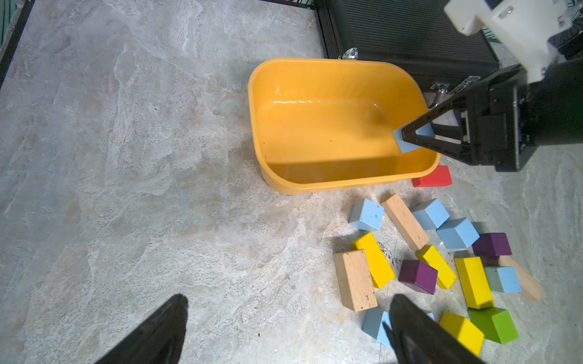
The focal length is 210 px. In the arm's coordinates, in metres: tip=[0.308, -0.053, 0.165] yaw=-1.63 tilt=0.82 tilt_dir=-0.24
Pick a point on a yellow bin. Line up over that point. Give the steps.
Yellow bin: at (329, 109)
Spot straight below the gripper: (262, 276)
Error right in the image ≈ 0.095 m
Error up in the image ≈ 0.230 m
Image right, in the arm's axes = (cos(yaw), sin(yaw)) = (cos(-1.63), sin(-1.63)) = (-0.059, -0.998)
Image up, in the arm's axes = (-sin(yaw), cos(yaw)) = (0.998, -0.059)
Move = error right × image right + error up × image up = 0.095 × (-0.059, -0.998) + 0.230 × (0.998, -0.059) = (0.224, -0.108) m
Target = tip + move = (0.308, -0.053) + (0.224, -0.108) = (0.532, -0.161) m
Distance to move = √(0.224² + (-0.108)²) = 0.249 m
Lined up before moving (within 0.02 m)? 0.249 ≥ 0.02, so no
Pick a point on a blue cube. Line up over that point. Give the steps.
Blue cube: at (430, 213)
Spot straight below the gripper: (262, 276)
Error right in the image ≈ 0.222 m
Error up in the image ≈ 0.073 m
Image right, in the arm's axes = (cos(yaw), sin(yaw)) = (cos(-1.63), sin(-1.63)) = (-0.059, -0.998)
Image up, in the arm's axes = (-sin(yaw), cos(yaw)) = (0.998, -0.059)
Move = error right × image right + error up × image up = 0.222 × (-0.059, -0.998) + 0.073 × (0.998, -0.059) = (0.060, -0.226) m
Target = tip + move = (0.308, -0.053) + (0.060, -0.226) = (0.368, -0.279) m
Distance to move = √(0.060² + (-0.226)²) = 0.234 m
Lined up before moving (within 0.02 m)? 0.234 ≥ 0.02, so no
